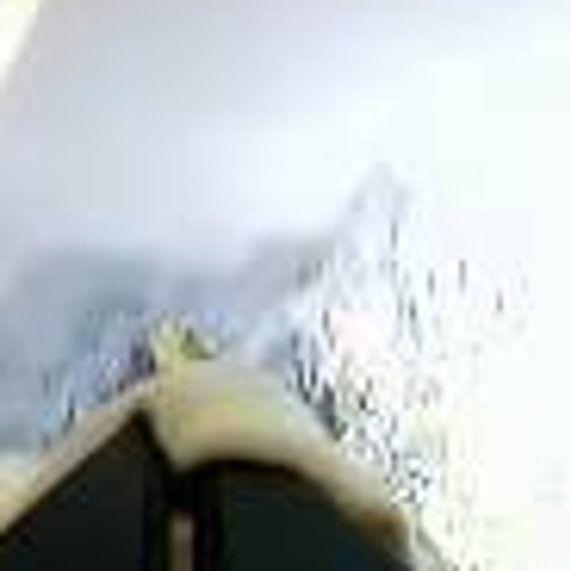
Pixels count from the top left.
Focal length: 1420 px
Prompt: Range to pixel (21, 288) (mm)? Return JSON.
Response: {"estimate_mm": 720}

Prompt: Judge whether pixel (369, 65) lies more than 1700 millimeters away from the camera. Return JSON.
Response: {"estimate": false}

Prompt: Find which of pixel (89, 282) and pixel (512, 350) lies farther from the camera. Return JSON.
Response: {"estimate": "pixel (89, 282)"}

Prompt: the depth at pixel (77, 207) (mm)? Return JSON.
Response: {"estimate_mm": 733}

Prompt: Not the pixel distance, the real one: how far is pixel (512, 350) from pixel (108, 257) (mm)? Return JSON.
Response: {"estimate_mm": 218}

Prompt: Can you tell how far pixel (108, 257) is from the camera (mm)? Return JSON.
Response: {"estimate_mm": 709}

